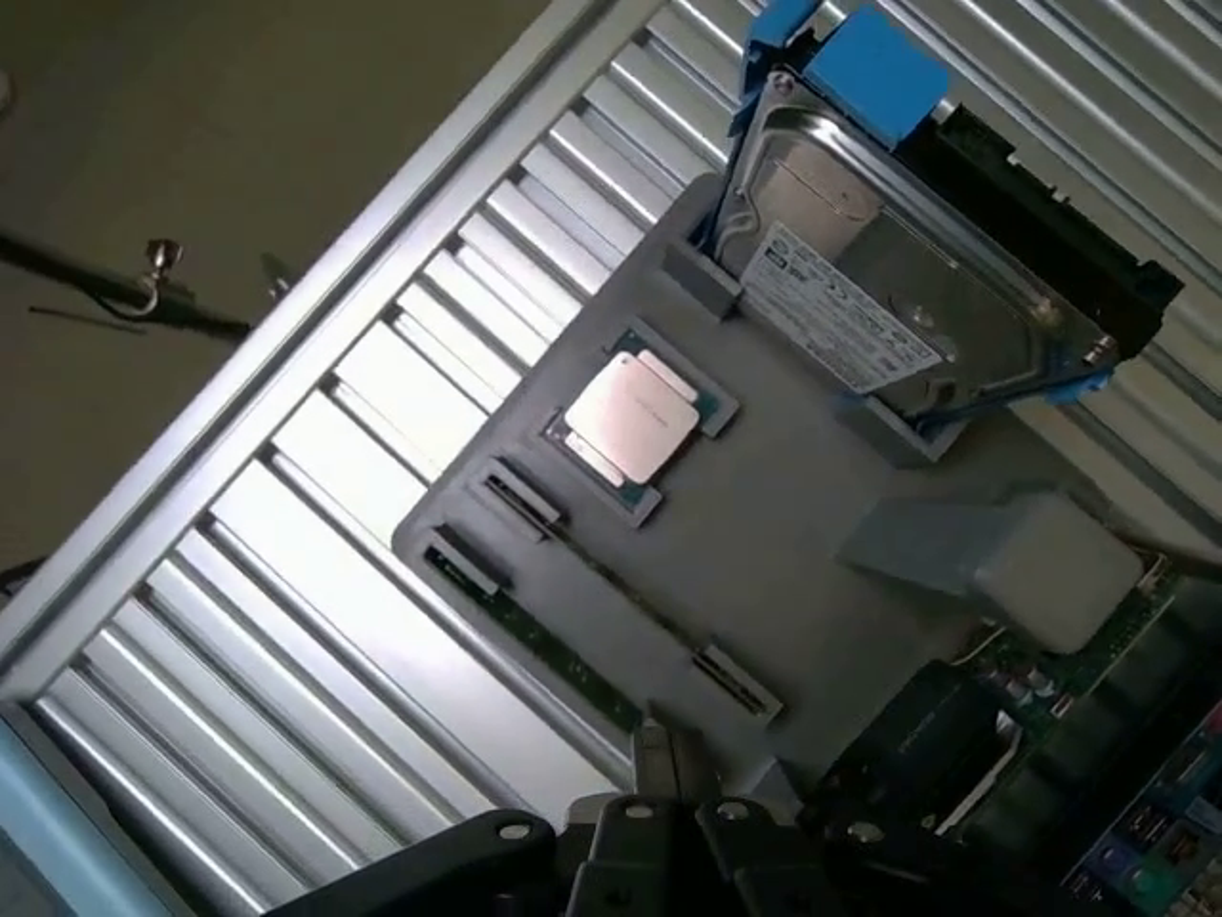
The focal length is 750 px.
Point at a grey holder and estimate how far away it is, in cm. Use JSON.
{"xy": [802, 554], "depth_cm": 30.5}
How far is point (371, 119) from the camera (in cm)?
121.7
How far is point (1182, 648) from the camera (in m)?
0.305
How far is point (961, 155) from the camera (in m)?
0.160
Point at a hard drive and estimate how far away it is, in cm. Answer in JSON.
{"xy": [917, 266], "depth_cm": 18.0}
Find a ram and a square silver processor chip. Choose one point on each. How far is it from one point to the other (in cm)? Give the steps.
Ram: pixel (554, 648), depth ≈ 29.6 cm
Square silver processor chip: pixel (642, 419), depth ≈ 29.5 cm
Gap in the image plane ≈ 9.6 cm
Depth gap = 29.6 − 29.5 = 0.1 cm
Straight-line distance = √(gap in the image plane² + depth gap²) = √(9.6² + 0.1²) = 9.6 cm
